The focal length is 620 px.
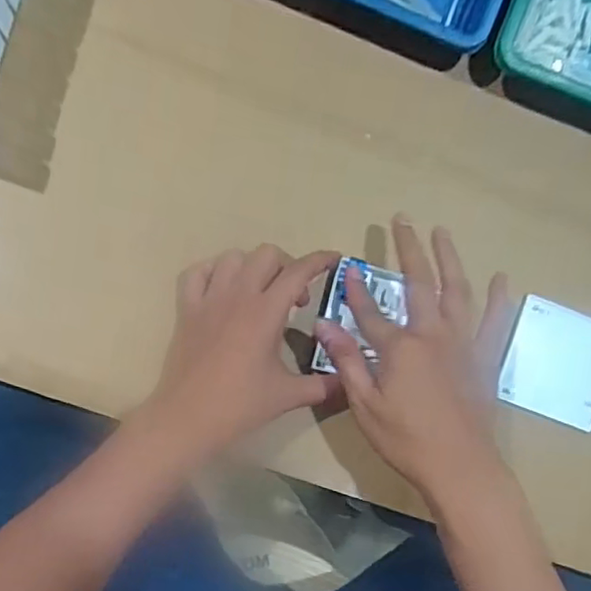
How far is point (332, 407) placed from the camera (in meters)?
0.476

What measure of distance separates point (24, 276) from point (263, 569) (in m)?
0.308

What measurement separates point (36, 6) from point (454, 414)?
415mm

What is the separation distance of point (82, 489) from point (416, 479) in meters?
0.207

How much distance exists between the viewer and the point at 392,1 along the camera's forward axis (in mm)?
516

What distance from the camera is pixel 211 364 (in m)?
0.407

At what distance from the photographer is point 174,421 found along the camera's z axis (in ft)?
1.285

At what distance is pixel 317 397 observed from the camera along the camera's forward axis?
441 mm

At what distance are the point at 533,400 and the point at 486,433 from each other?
0.349ft

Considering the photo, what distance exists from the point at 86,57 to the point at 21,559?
14.08 inches

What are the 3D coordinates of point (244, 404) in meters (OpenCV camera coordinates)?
(-0.034, 0.076, 0.412)

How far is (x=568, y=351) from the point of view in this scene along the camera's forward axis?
1.629 feet

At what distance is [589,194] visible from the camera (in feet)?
1.710

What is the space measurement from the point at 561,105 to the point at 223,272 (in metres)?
0.286

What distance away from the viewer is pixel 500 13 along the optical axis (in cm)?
50.2

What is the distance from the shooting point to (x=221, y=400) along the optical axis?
15.91 inches

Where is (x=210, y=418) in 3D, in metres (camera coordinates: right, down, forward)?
(-0.056, 0.083, 0.398)

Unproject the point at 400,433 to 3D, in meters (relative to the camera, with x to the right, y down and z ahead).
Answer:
(0.066, 0.088, 0.380)
